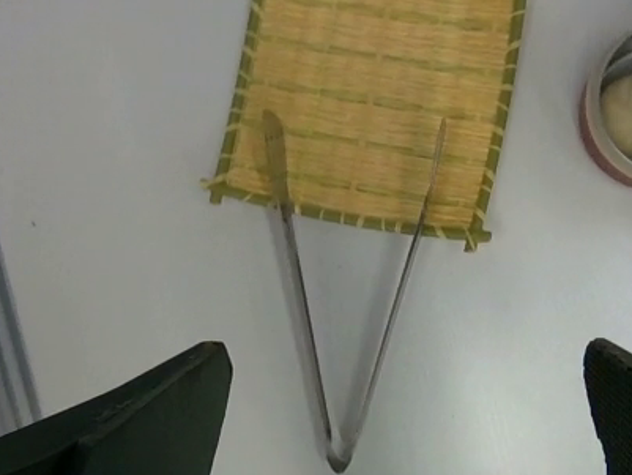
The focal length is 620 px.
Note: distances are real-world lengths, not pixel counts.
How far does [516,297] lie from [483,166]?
0.103 m

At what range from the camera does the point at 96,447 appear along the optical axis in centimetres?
9.2

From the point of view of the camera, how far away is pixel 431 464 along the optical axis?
1.503ft

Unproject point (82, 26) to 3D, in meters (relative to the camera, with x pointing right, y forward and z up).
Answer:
(-0.188, 0.541, 0.172)

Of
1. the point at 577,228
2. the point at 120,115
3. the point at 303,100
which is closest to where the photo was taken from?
the point at 577,228

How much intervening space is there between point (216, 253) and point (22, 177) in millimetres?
176

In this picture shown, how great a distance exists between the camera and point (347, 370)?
47.7cm

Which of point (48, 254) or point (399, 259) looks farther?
point (48, 254)

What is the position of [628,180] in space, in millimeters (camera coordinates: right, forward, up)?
(223, 419, 41)

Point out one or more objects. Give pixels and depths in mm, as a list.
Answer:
- yellow mat [375,71]: 485 mm

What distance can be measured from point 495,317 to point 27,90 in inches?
16.66

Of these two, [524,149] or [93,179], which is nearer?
[524,149]

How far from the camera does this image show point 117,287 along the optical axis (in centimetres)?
51.9

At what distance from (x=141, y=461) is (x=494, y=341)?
38.9 centimetres

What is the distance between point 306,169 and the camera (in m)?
0.488

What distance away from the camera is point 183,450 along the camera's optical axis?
124mm

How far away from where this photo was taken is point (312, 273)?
1.600ft

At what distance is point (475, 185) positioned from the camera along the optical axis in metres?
0.455
